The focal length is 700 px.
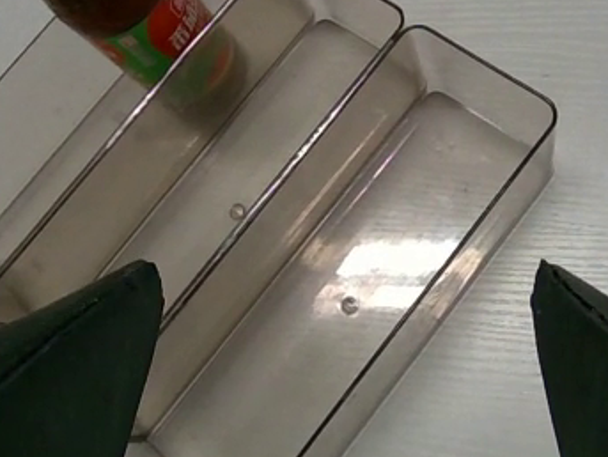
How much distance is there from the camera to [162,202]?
377mm

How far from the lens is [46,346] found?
0.103m

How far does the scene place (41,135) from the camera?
0.394m

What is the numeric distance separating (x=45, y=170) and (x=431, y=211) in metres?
0.223

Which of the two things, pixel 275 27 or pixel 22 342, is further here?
pixel 275 27

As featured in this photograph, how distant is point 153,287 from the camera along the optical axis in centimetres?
15.1

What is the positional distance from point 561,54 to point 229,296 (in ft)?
0.650

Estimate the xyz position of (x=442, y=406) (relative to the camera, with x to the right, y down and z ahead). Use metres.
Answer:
(0.061, 0.078, 0.302)

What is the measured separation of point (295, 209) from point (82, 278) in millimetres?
121

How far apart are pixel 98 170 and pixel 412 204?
14.6 cm

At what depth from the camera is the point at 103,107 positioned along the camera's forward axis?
0.405 meters

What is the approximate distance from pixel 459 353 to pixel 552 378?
17.6 centimetres

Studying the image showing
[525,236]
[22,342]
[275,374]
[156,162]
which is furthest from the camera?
[156,162]

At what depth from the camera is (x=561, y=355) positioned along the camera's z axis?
0.414 ft

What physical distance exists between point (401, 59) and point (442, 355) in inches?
5.27

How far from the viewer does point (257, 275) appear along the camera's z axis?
0.342 metres

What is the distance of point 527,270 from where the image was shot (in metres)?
0.305

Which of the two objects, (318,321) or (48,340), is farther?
(318,321)

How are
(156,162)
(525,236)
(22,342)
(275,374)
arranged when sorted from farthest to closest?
1. (156,162)
2. (275,374)
3. (525,236)
4. (22,342)

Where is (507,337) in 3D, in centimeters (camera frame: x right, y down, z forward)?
(9.0, 4.8, 30.1)

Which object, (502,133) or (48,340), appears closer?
(48,340)

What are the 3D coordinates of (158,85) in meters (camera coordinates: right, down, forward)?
(-0.066, -0.065, 0.323)

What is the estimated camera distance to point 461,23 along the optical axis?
34.8 centimetres
